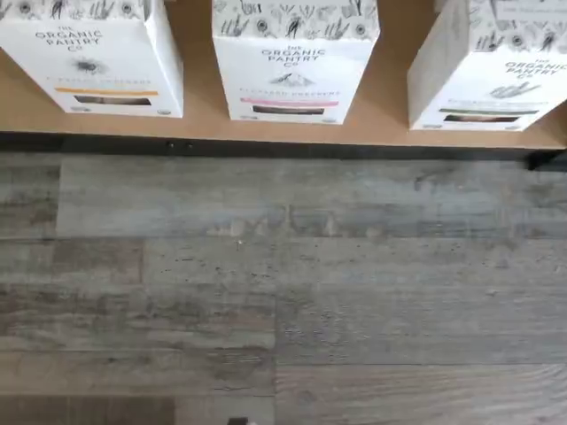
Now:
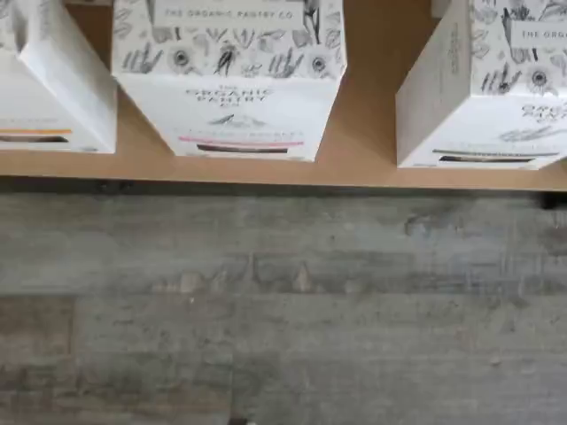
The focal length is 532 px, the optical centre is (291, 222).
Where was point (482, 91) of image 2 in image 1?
[477, 50]
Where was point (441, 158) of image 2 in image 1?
[446, 118]
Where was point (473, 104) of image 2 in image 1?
[471, 59]
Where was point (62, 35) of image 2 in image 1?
[164, 14]
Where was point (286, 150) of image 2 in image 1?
[322, 112]
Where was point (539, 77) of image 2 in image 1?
[517, 40]
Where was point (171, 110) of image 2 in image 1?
[245, 70]
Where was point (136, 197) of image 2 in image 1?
[193, 158]
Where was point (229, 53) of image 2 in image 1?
[296, 22]
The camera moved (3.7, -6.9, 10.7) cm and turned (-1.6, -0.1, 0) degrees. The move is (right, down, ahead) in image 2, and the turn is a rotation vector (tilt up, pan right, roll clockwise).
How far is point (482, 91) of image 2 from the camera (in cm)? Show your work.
Match in image 1: (477, 50)
Lens distortion: small
Without the rotation = (477, 50) rotated by (1.6, 0.1, 0) degrees = (480, 33)
Disparity in y = 33 - 91 = -58 px
Pixels from centre = 33 - 222 = -189 px
Depth = (focal length · move down - pixels from centre · move ahead) / disparity = (532 · (-6.9) - (-189) · 10.7) / (-58) = (-3670.8 - (-2022.3)) / (-58) = -1648.5 / (-58) = 28.4 cm
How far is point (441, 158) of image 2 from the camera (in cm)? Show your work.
Match in image 1: (446, 118)
Lens distortion: small
Without the rotation = (446, 118) rotated by (1.6, 0.1, 0) degrees = (448, 102)
Disparity in y = 102 - 158 = -56 px
Pixels from centre = 102 - 222 = -120 px
Depth = (focal length · move down - pixels from centre · move ahead) / disparity = (532 · (-6.9) - (-120) · 10.7) / (-56) = (-3670.8 - (-1284)) / (-56) = -2386.8 / (-56) = 42.6 cm
